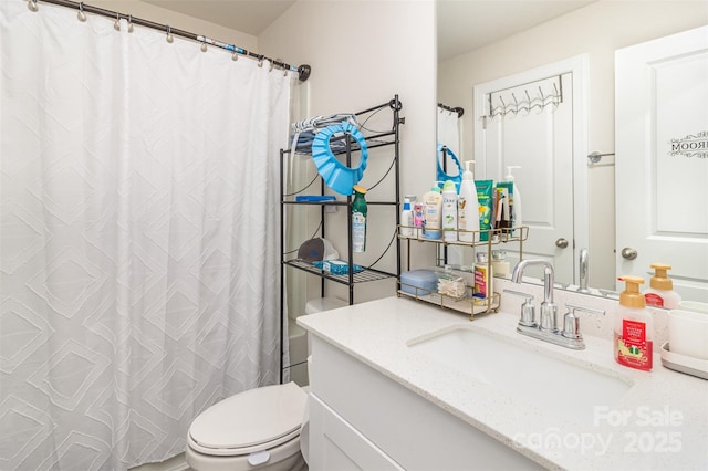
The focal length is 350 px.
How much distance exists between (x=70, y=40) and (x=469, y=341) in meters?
1.71

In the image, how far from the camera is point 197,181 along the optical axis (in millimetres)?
1566

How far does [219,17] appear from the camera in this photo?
7.32 feet

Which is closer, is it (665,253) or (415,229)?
(665,253)

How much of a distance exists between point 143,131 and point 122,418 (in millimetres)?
1154

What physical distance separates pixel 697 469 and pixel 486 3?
1280 millimetres

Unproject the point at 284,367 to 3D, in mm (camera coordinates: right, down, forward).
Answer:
(-357, 683, 1824)

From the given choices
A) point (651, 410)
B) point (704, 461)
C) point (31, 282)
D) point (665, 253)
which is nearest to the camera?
point (704, 461)

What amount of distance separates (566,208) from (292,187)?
1.34 metres

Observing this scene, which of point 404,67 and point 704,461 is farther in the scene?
point 404,67

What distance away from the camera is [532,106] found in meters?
1.04

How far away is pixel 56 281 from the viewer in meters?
1.30

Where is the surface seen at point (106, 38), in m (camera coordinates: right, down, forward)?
(-0.95, -0.76, 1.36)

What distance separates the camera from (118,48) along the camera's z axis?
1384 mm

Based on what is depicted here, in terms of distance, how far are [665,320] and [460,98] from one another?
33.4 inches

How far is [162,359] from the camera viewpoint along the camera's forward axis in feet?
4.92

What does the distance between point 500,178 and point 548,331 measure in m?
0.49

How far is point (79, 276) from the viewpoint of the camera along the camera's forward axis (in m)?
1.33

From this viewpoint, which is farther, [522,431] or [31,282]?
[31,282]

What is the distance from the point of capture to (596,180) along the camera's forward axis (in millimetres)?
901

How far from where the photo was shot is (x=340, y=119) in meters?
1.43

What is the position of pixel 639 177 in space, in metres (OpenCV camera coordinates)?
(0.67, -0.14, 0.83)

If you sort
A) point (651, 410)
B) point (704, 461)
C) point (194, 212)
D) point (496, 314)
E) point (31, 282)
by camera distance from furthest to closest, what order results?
point (194, 212)
point (31, 282)
point (496, 314)
point (651, 410)
point (704, 461)
